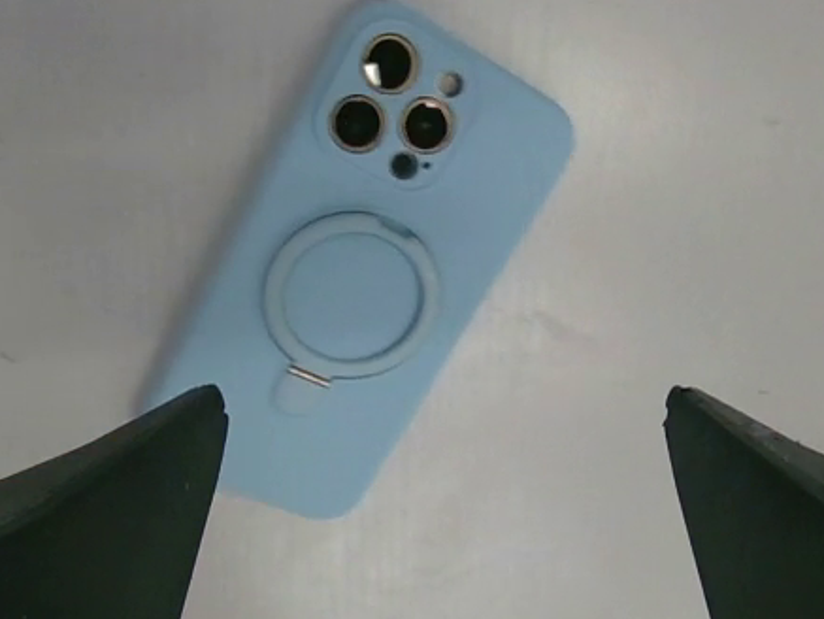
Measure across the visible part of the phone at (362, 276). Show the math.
True size ≈ 8.3 cm
Opposite edges: (247, 206), (459, 336)
Size in the image = √((459 - 247)² + (336 - 206)²) = 249 px
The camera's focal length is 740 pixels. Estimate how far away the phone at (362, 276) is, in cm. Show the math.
Distance from the camera = focal length × true size / size in the image = 740 × 8.3 / 249 = 24.7 cm
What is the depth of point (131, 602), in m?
0.11
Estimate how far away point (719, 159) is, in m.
0.25
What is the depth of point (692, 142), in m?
0.25
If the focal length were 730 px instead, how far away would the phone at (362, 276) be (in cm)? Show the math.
Distance from the camera = focal length × true size / size in the image = 730 × 8.3 / 249 = 24.3 cm
